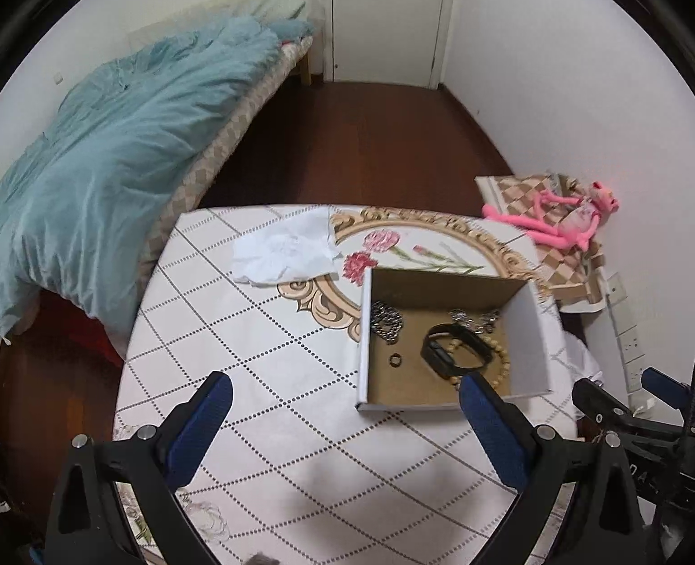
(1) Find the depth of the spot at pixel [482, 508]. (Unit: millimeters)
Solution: Maybe 189 mm.
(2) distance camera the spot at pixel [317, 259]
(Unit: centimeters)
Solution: Approximately 32.9 cm.
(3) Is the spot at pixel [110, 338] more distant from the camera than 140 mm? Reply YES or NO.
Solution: YES
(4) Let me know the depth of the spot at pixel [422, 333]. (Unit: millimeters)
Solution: It's roughly 291 mm from the lens.
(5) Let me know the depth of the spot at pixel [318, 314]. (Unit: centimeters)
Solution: Somewhere near 30.2 cm.
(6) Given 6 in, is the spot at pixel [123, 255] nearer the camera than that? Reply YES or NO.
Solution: NO
